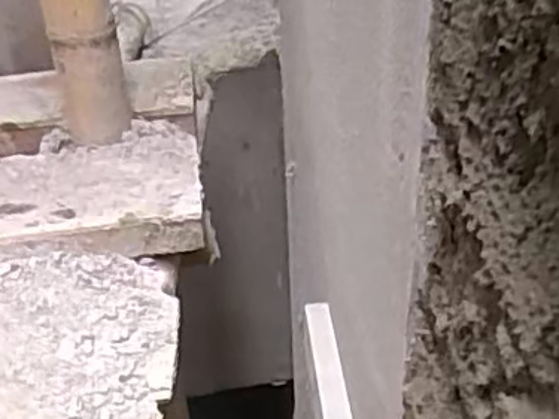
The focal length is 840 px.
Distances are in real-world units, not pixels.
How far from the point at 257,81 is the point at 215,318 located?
616 millimetres

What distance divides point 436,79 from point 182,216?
606mm

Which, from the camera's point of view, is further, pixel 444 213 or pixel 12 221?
pixel 12 221

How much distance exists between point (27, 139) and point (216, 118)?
0.62m

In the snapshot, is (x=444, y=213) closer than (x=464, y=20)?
No

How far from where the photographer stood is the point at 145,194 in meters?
0.98

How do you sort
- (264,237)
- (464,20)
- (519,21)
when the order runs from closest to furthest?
(519,21) < (464,20) < (264,237)

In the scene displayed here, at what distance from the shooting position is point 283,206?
1.79 meters

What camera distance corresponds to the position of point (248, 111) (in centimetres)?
171.2

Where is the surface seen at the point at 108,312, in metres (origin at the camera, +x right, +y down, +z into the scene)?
(-0.181, 0.108, 0.861)

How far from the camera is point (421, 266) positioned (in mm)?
418

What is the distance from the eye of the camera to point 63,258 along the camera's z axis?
921mm

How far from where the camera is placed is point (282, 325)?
77.84 inches

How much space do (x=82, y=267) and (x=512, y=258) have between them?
2.242 feet

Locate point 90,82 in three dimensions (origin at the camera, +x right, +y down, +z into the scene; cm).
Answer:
(-23.8, -15.7, 104.8)

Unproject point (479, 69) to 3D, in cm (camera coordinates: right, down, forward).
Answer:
(7.1, -4.9, 31.8)

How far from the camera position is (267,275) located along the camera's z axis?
1889 millimetres

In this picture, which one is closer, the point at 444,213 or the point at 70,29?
the point at 444,213

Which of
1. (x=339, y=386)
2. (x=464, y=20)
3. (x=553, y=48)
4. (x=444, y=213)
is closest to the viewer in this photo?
(x=553, y=48)

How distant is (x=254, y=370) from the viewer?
2071mm

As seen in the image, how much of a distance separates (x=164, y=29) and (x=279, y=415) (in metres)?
1.00

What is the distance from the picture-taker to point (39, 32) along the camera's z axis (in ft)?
5.03

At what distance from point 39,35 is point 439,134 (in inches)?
51.35
